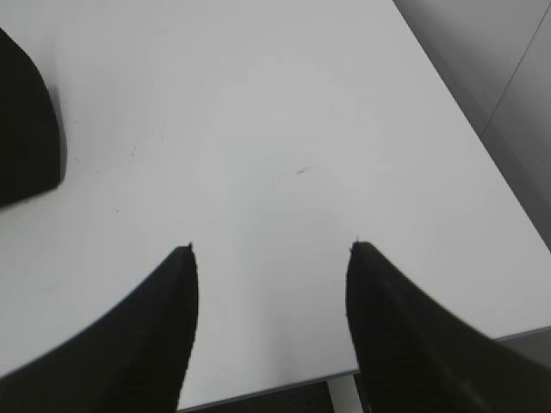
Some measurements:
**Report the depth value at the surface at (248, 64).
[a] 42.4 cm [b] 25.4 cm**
[a]

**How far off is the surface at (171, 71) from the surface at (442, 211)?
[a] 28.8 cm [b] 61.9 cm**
[a]

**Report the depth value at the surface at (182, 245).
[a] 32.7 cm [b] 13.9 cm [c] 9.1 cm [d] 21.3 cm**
[a]

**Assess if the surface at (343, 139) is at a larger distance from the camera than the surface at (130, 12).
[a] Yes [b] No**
[b]

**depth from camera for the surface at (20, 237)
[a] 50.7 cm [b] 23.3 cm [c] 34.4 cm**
[c]

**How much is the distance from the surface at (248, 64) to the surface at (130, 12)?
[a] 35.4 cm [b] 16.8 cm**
[b]

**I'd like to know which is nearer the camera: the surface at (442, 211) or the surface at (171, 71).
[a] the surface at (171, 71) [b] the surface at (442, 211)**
[b]

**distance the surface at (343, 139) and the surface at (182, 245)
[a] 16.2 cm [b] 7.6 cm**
[a]

